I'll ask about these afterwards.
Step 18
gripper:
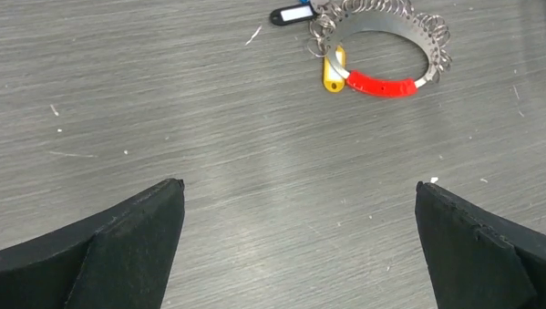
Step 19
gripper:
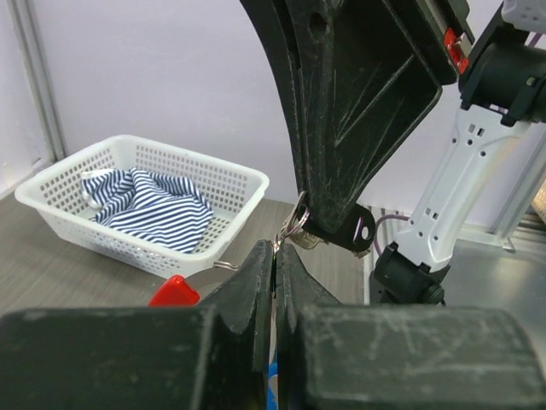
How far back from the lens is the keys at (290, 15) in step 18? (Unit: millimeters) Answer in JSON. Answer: {"value_mm": 379}
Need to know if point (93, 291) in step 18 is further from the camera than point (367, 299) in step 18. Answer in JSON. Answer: {"value": false}
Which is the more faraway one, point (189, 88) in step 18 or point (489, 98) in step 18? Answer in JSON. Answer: {"value": "point (489, 98) in step 18"}
